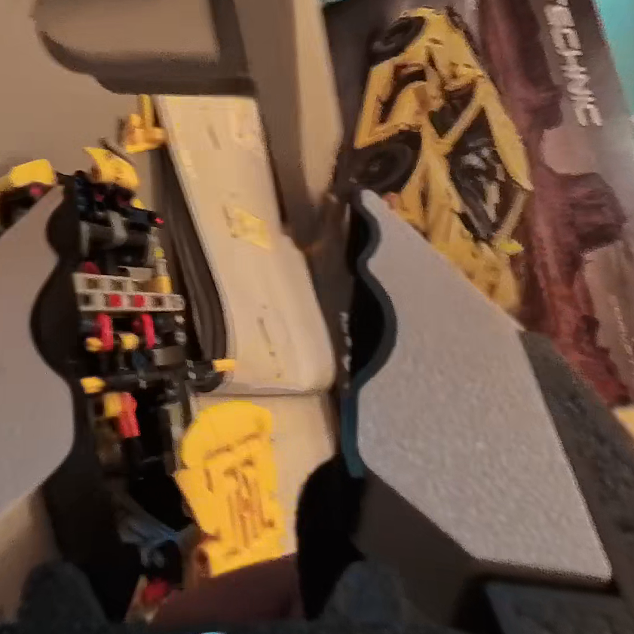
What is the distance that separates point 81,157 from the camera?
0.263 meters

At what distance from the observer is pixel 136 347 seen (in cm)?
23.6

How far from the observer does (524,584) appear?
0.067 metres

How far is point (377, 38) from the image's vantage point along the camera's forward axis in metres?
0.527

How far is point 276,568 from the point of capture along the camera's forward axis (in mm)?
129

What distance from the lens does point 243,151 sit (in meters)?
0.444
